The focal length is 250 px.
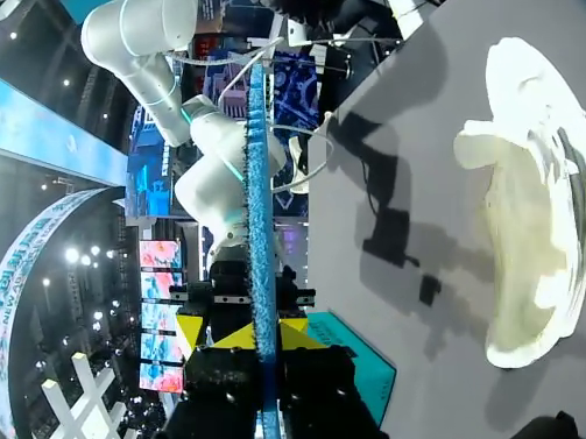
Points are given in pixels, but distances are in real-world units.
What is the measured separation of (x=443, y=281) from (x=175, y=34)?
524 millimetres

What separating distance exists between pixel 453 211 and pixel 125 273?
714.3 centimetres

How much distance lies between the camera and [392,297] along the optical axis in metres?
0.42

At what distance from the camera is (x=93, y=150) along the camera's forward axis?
3.55m

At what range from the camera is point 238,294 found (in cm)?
21.3

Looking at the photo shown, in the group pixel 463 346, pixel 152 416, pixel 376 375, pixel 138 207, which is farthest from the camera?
pixel 152 416

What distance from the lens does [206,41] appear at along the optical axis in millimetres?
3871

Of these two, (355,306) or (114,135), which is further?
(114,135)

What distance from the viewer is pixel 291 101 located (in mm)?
2369

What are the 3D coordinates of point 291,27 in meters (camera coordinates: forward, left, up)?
(1.393, -0.012, 1.403)

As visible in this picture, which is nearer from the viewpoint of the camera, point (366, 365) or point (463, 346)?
point (463, 346)

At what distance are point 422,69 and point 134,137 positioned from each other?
102.41 inches

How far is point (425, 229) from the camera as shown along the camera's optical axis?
34.4 cm

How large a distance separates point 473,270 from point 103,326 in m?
6.89

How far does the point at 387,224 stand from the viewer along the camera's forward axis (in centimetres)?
45.2

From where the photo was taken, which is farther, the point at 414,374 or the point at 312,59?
the point at 312,59

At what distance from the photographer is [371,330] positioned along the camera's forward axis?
0.48 m

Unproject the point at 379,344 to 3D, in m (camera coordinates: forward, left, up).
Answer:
(0.440, -0.181, -0.253)

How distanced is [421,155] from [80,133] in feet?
17.03

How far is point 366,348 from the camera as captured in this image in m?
0.46

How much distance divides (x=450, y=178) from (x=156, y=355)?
745.6 centimetres

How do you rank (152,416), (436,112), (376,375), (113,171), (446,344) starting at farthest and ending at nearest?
(152,416), (113,171), (376,375), (436,112), (446,344)

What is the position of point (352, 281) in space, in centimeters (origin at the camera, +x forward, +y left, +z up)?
(58.9, -14.9, -15.2)
